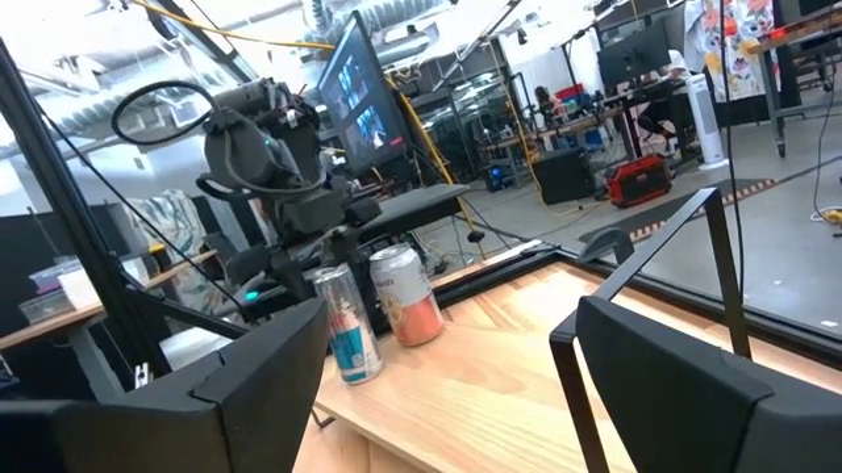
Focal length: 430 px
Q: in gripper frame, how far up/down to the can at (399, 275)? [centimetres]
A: Down 16.8 cm
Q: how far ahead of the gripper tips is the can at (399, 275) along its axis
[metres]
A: 0.375 m
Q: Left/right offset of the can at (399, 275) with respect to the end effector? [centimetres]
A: Left 3.4 cm
